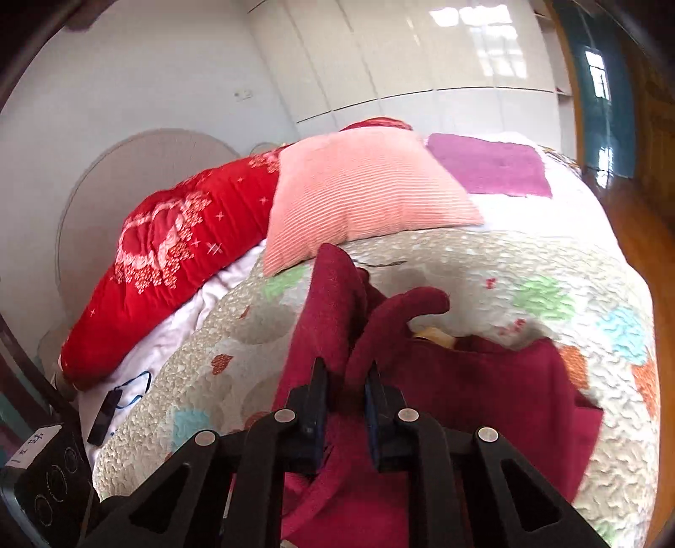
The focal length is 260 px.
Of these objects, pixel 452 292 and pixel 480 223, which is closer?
pixel 452 292

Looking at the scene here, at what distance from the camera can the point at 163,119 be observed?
1037mm

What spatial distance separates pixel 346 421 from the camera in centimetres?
10.2

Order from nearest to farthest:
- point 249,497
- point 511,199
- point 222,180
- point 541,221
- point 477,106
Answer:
point 249,497, point 541,221, point 511,199, point 222,180, point 477,106

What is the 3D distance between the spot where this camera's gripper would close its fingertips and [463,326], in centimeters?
20.9

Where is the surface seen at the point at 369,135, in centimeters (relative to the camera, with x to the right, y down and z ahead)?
(6.5, -34.5, 46.5)

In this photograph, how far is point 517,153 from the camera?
0.513 metres

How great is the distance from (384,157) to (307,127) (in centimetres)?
200.2

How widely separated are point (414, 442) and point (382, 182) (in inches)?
16.10

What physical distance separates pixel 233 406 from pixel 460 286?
1.137ft

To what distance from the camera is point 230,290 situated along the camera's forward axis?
52.1 centimetres

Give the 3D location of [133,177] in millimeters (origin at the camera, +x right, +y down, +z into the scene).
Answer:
(-1161, -694, 1012)

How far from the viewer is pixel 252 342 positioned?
0.391 metres

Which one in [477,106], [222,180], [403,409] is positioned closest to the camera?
[403,409]

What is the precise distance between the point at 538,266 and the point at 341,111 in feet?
6.622

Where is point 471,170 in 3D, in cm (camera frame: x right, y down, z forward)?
(32.0, -31.3, 51.6)

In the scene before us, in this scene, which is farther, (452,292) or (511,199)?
(511,199)

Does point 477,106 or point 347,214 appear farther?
point 477,106

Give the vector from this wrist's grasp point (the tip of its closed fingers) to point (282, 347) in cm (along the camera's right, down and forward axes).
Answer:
(-8.1, 3.1, 23.5)

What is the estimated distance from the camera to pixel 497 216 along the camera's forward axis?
1.339 feet

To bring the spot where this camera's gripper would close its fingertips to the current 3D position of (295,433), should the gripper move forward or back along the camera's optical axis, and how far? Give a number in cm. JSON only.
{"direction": "back", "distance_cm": 5.7}

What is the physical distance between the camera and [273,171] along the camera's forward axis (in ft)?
2.100

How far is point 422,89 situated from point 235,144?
137.5 cm

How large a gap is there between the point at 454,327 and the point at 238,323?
1.154 feet

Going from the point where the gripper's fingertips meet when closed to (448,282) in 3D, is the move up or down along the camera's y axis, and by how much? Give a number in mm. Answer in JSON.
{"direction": "up", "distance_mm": 60}

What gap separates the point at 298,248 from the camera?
45.6 cm

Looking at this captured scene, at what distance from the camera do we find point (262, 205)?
610 mm
